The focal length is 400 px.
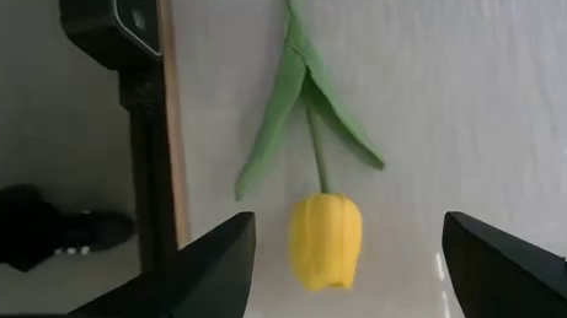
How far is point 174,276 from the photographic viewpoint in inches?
2.75

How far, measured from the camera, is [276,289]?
7.97 inches

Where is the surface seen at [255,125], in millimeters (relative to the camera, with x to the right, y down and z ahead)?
(-15, -18, 218)

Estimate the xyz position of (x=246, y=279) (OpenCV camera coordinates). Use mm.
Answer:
(-9, 29, 96)

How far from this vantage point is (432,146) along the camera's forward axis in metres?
0.21

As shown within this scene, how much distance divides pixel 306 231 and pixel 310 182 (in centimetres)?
3.5

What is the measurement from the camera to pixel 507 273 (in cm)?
7.3

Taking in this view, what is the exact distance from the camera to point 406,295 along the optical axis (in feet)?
0.64

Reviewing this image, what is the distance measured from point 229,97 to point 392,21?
10.1 cm

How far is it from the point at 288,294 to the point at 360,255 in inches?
1.63

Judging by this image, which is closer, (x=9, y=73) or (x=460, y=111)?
(x=460, y=111)

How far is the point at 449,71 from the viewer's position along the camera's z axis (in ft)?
0.70

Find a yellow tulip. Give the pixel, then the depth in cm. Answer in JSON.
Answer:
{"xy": [324, 240], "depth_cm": 17.6}

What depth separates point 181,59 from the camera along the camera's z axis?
8.98 inches

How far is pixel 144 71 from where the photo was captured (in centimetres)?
22.1

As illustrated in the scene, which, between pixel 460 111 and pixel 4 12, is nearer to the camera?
pixel 460 111

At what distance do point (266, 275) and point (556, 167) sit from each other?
163 mm
